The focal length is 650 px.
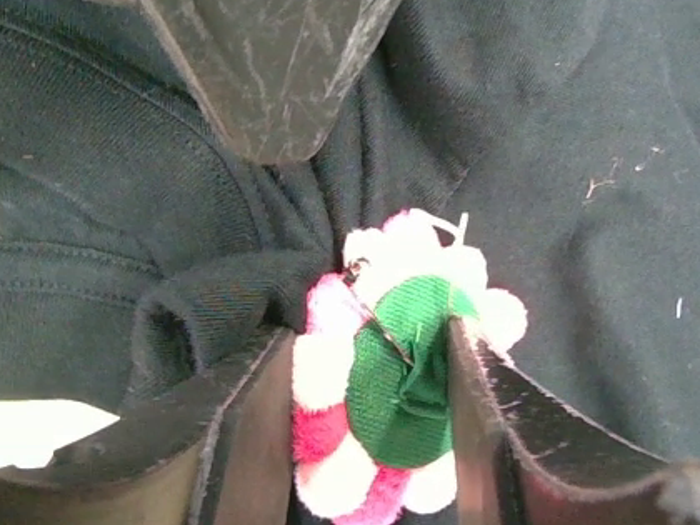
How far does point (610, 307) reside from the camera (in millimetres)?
157

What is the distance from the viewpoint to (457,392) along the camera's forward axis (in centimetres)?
11.4

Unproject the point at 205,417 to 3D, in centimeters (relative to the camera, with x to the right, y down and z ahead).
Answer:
(-1.9, 2.0, 9.0)

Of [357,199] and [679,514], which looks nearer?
[679,514]

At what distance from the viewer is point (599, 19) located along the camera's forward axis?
0.13 meters

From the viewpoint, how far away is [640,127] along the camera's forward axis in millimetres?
145

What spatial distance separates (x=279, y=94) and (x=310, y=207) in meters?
0.06

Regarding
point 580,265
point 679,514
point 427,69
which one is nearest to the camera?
point 679,514

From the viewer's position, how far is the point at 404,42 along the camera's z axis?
13.2 cm

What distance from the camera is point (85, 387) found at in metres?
0.15

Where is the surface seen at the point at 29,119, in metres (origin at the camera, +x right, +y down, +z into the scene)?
(-0.065, -0.029, 0.137)

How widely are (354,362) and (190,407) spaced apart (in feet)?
0.15

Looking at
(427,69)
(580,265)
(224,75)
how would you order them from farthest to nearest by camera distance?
(580,265)
(427,69)
(224,75)

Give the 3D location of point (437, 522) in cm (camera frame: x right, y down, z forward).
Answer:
(2.2, 6.4, 16.4)

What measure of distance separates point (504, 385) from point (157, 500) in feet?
0.18

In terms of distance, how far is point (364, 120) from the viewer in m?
0.14

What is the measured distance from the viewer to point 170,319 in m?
0.13

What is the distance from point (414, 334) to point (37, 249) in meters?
0.08

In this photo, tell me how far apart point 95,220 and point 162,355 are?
34 millimetres

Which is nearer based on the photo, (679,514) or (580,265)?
(679,514)

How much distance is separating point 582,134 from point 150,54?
95mm

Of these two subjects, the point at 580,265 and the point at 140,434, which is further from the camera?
the point at 580,265

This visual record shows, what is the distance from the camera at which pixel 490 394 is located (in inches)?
3.78
